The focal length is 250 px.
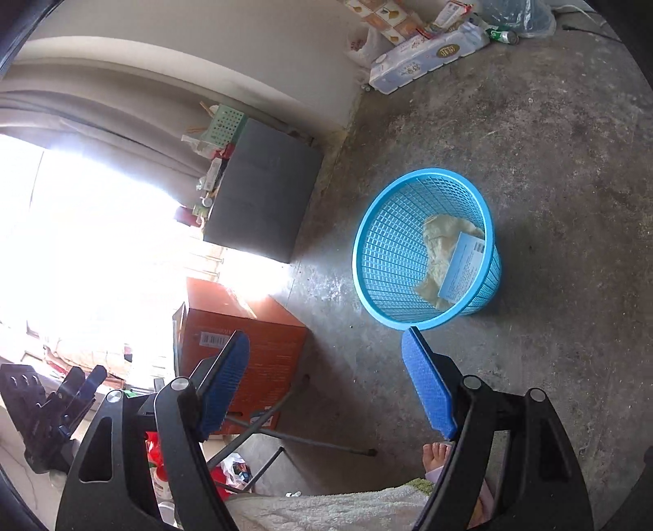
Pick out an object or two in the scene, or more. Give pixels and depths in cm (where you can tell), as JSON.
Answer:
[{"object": "pale blue medicine box", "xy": [463, 265], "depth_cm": 40.8}, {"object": "crumpled tan paper", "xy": [439, 237], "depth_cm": 45.3}, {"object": "orange carton", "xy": [271, 353], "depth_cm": 84.4}, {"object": "blue mesh basket", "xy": [425, 172]}]

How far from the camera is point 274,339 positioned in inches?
33.01

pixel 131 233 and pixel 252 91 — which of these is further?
pixel 131 233

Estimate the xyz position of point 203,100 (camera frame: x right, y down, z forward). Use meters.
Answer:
(-0.605, -0.849, 0.936)

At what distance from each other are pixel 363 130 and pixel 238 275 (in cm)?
130.0

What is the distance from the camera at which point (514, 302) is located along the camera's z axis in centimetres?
36.8

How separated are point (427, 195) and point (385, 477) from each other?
66.7 centimetres

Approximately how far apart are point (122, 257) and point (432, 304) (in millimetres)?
2427

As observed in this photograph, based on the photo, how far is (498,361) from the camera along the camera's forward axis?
36.4 centimetres

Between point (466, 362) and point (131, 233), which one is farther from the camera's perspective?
point (131, 233)

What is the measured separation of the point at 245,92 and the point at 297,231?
69.3cm

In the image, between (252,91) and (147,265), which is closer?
(252,91)

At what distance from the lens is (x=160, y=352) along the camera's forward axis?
2140mm

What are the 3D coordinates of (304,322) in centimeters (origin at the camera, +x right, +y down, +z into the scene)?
(-7.2, 19.3, 92.5)

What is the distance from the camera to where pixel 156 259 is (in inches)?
76.57

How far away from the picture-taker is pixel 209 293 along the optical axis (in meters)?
0.917

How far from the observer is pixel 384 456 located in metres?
0.497

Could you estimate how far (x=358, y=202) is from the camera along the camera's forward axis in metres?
0.823
